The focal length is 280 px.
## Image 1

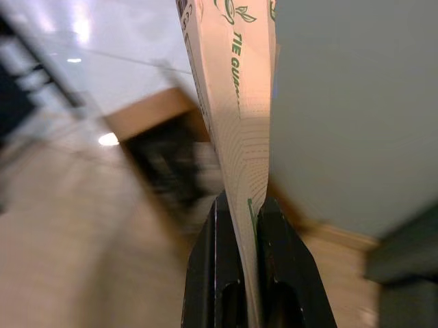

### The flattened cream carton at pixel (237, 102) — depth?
89 mm

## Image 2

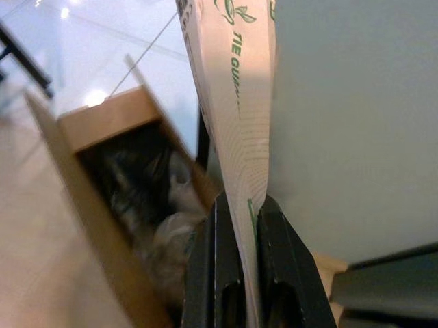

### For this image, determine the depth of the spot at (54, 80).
930 mm

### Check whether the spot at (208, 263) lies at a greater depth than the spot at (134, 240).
Nope

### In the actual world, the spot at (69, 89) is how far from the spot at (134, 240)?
644 mm

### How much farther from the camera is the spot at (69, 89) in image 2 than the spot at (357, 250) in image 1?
139 mm

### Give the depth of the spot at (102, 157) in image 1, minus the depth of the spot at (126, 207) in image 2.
400 mm

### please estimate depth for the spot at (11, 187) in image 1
848 mm

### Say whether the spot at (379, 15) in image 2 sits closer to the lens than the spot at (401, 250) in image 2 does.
Yep

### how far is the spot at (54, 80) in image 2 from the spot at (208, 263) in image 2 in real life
1065 mm

